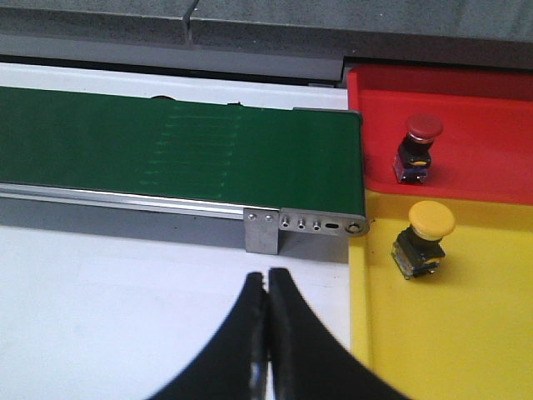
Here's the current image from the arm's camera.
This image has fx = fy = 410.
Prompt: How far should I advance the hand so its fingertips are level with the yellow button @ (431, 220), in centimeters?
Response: I'd say 22.0 centimeters.

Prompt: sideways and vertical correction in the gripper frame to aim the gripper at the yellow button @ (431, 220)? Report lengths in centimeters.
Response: Move the gripper 13.7 centimeters right and 7.5 centimeters down.

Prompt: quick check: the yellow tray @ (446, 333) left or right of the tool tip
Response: Pretty sure it's right.

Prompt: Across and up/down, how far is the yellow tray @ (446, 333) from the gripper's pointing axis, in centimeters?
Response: The in-plane displacement from the gripper axis to the yellow tray @ (446, 333) amounts to 15.4 centimeters right and 17.1 centimeters down.

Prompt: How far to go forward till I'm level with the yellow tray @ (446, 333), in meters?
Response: 0.196 meters.

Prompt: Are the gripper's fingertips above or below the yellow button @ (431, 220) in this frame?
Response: In the frame, the gripper's fingertips are below the yellow button @ (431, 220).

